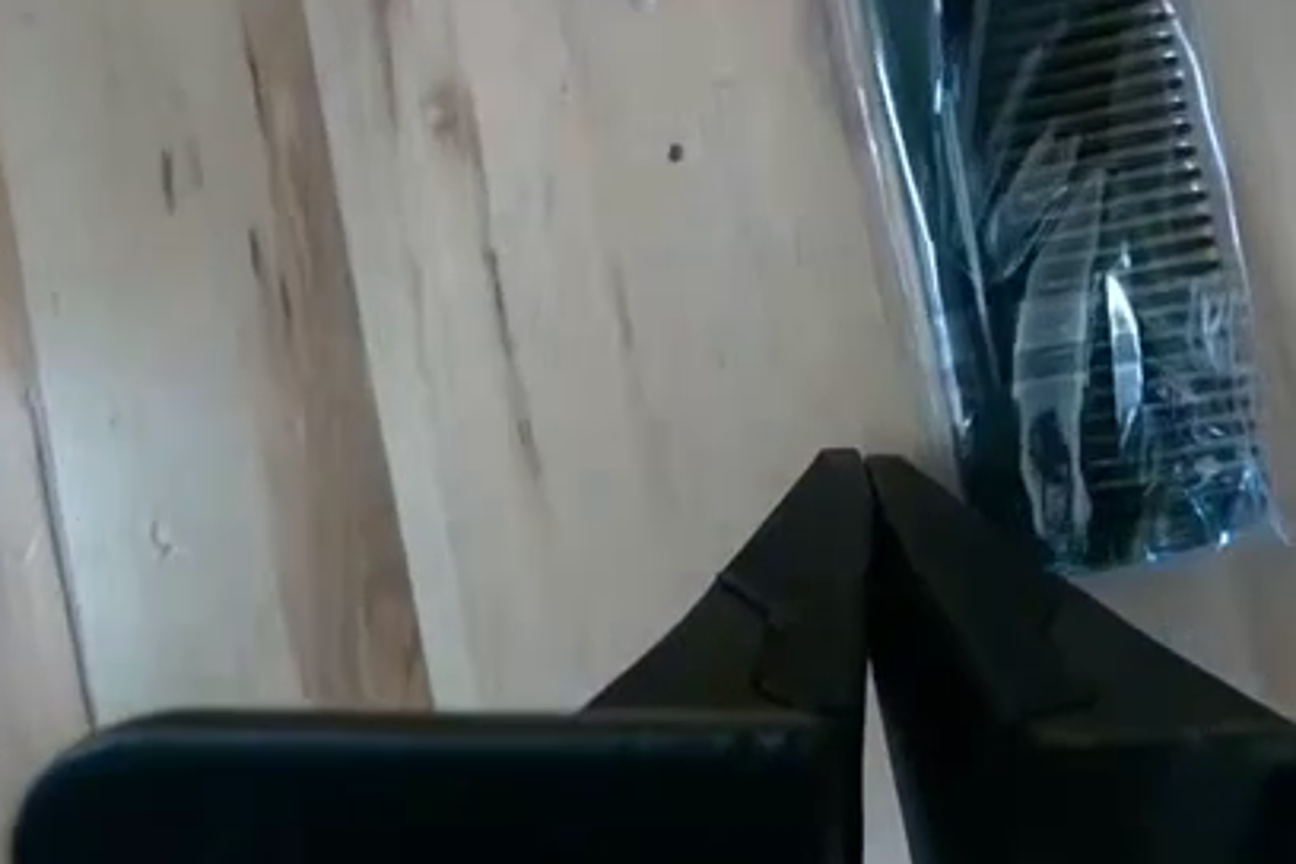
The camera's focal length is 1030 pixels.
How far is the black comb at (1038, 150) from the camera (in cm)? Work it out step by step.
Physical size ≈ 2.8 cm
Edge pixels: (903, 177), (1209, 118)
Size in the image = √((1209 − 903)² + (177 − 118)²) = 312 px
Distance from the camera = focal length × physical size ÷ size in the image = 1030 × 2.8 ÷ 312 = 9.2 cm
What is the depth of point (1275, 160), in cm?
9.2
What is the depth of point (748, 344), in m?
0.101
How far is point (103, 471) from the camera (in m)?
0.108
